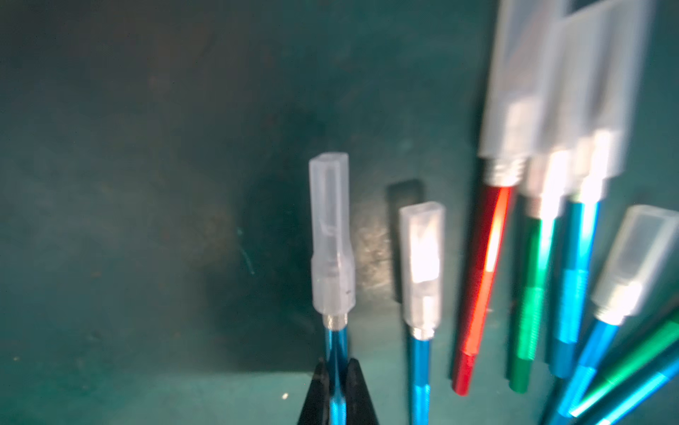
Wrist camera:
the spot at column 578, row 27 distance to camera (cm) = 5.6
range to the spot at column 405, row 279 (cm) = 7.9
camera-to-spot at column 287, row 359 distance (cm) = 9.3
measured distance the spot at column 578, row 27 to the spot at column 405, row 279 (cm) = 7.3
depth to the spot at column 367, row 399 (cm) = 7.2
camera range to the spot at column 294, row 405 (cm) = 10.5
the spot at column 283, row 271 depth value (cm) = 7.7
